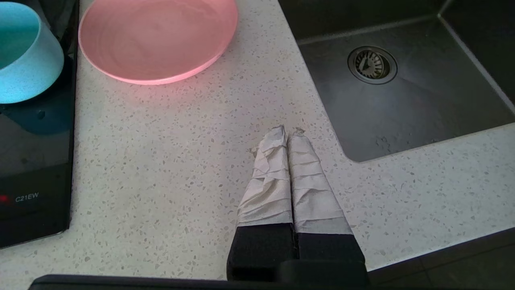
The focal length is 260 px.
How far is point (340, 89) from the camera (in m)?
0.59
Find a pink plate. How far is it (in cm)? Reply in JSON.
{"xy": [157, 36], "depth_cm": 36.3}
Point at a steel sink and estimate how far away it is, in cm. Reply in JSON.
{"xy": [402, 108], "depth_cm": 56.4}
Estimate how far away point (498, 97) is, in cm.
56.4
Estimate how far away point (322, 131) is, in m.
0.30
